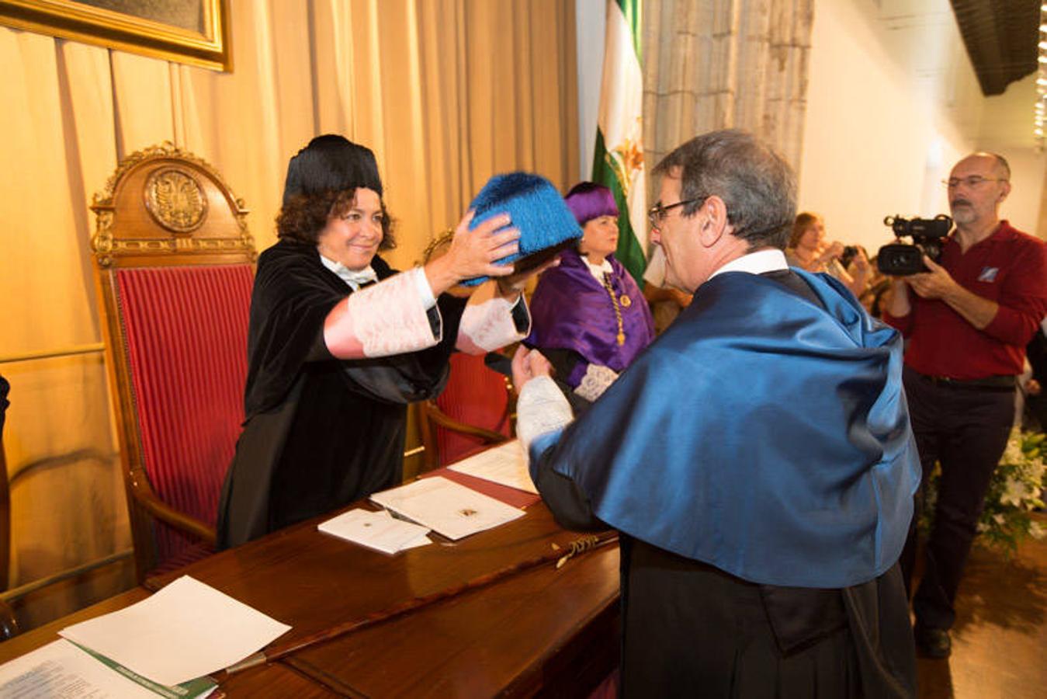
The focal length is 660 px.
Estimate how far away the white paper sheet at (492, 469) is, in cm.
191.3
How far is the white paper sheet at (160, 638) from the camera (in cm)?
105.4
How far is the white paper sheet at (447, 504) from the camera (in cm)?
158.7
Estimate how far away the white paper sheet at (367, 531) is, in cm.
144.5
